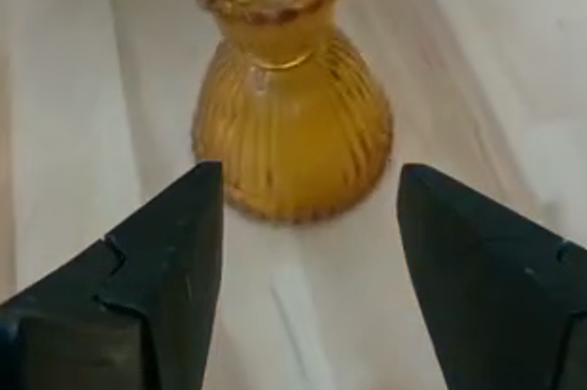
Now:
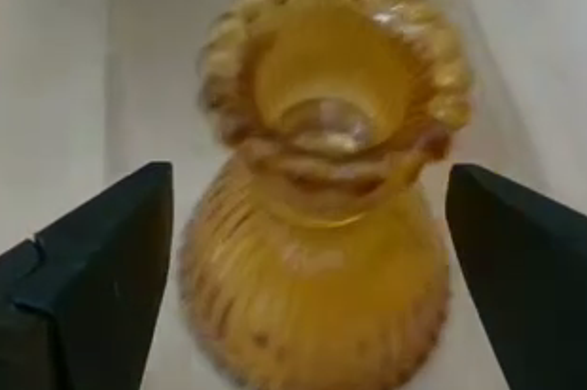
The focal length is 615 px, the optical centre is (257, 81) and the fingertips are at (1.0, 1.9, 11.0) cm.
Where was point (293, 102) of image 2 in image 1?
out of view
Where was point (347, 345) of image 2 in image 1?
[314, 166]
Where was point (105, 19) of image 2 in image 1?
out of view
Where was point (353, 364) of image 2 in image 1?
[322, 181]
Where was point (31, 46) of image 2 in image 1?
out of view
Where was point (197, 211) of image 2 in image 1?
[202, 97]
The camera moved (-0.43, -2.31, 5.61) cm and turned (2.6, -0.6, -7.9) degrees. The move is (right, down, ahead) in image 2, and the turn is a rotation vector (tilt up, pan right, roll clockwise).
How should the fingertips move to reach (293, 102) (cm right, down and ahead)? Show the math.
In image 1: out of view, so can't triangulate
Estimated depth ≈ 11.8 cm
Right of the camera = (x - centre x) * depth / focal length = (293 - 257) * 11.8 / 615 = 0.7 cm
Down from the camera = (y - centre y) * depth / focal length = (102 - 81) * 11.8 / 615 = 0.4 cm
Offset = (right, down, depth) - fingertips = (0.7, 0.4, 11.8) - (1.0, 1.9, 11.0) = (-0.3, -1.5, 0.8) cm
Is that point where the fingertips would close? maybe
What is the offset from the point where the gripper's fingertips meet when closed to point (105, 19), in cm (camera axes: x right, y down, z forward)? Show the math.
In image 1: out of view, so can't triangulate
Estimated depth ≈ 21.8 cm
Right of the camera = (x - centre x) * depth / focal length = (105 - 257) * 21.8 / 615 = -5.4 cm
Down from the camera = (y - centre y) * depth / focal length = (19 - 81) * 21.8 / 615 = -2.2 cm
Offset = (right, down, depth) - fingertips = (-5.4, -2.2, 21.8) - (1.0, 1.9, 11.0) = (-6.4, -4.1, 10.8) cm
Is that point where the fingertips would close? no
